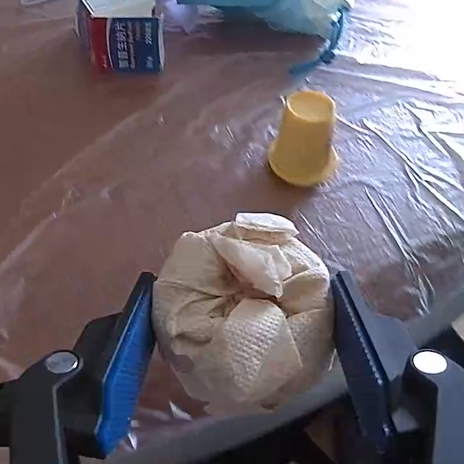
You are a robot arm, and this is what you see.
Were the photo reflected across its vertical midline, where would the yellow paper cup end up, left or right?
Left.
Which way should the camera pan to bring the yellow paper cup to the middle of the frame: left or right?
Right.
